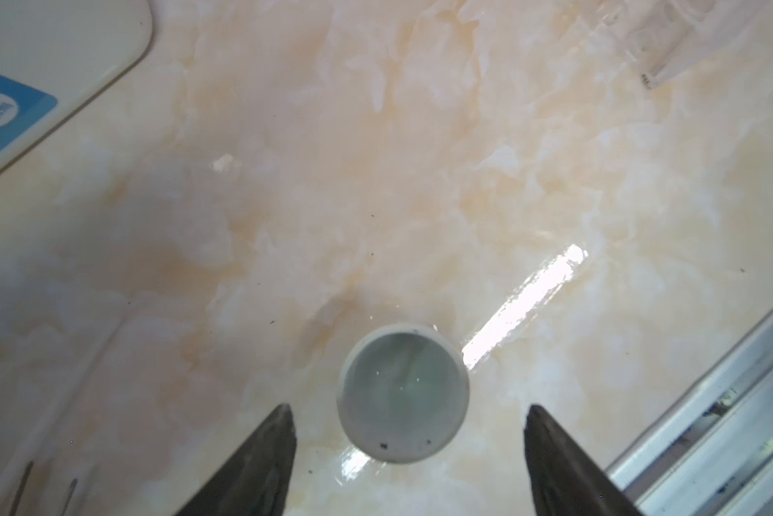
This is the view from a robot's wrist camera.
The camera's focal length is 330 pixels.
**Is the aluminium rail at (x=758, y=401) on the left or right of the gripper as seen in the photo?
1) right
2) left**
1

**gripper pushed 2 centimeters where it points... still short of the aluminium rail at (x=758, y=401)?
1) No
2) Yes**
2

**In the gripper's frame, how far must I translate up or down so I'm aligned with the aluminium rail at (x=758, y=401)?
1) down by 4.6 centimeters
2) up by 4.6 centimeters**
1

